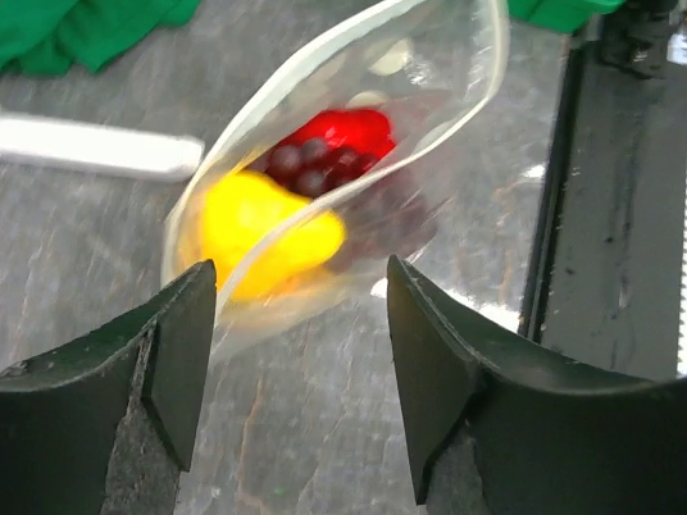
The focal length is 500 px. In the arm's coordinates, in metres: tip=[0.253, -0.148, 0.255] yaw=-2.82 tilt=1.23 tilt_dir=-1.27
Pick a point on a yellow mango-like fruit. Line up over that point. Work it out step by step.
Yellow mango-like fruit: pixel (245, 204)
Where the gripper would land: (286, 345)
Error right in the picture ≈ -0.025 m
Error up in the picture ≈ 0.061 m
Picture right, in the arm's axes = (cos(yaw), sin(yaw)) = (cos(-2.82), sin(-2.82)) = (-0.949, -0.316)
Picture up, in the arm's axes = (-sin(yaw), cos(yaw)) = (0.316, -0.949)
Move = error right · picture right + error up · picture up = -0.025 · (-0.949, -0.316) + 0.061 · (0.316, -0.949) = (0.043, -0.050) m
Target = tip + move = (0.253, -0.148) + (0.043, -0.050) = (0.296, -0.198) m
Distance to move = √(0.043² + (-0.050)²) = 0.066 m
Lined up before moving (within 0.02 m)? 0.066 ≥ 0.02, so no
